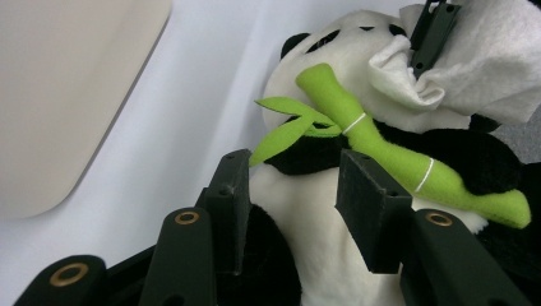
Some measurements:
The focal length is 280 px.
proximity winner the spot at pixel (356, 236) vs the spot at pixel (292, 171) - The spot at pixel (356, 236).
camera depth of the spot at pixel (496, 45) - 10.7 centimeters.
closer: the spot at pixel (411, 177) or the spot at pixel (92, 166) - The spot at pixel (411, 177).
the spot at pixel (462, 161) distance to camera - 12.4 centimeters.
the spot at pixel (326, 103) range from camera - 13.5 centimeters.
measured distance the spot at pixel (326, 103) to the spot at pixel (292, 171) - 3.7 centimeters.
